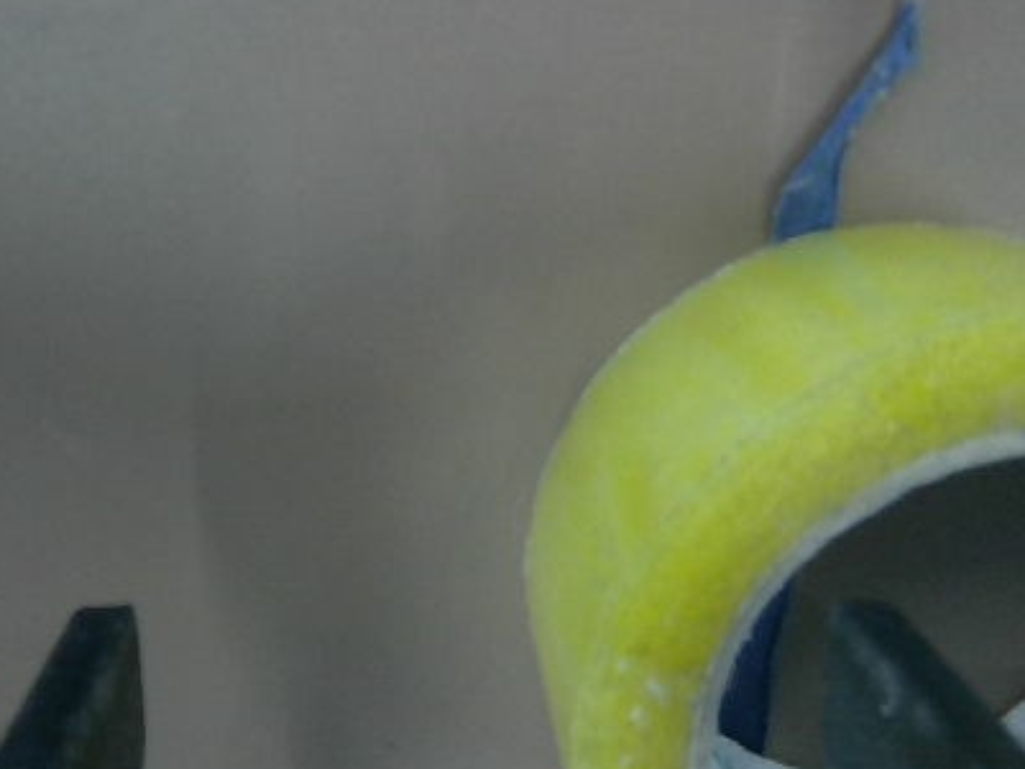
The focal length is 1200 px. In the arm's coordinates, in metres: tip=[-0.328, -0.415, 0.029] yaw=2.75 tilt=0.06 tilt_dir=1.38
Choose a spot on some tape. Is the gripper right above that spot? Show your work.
Tape: pixel (852, 369)
Where the gripper would land: (467, 536)
Gap right in the image ≈ 0.042 m
Gap up in the image ≈ 0.041 m
Image right, in the arm's axes = (cos(yaw), sin(yaw)) = (cos(2.75), sin(2.75)) = (-0.924, 0.382)
Image up, in the arm's axes = (-sin(yaw), cos(yaw)) = (-0.382, -0.924)
Move = gap right × image right + gap up × image up = 0.042 × (-0.924, 0.382) + 0.041 × (-0.382, -0.924) = (-0.054, -0.022) m
Target = tip + move = (-0.328, -0.415) + (-0.054, -0.022) = (-0.382, -0.437) m
Distance to move = √((-0.054)² + (-0.022)²) = 0.058 m
Lined up (within 0.02 m)? 0.058 ≥ 0.02, so no
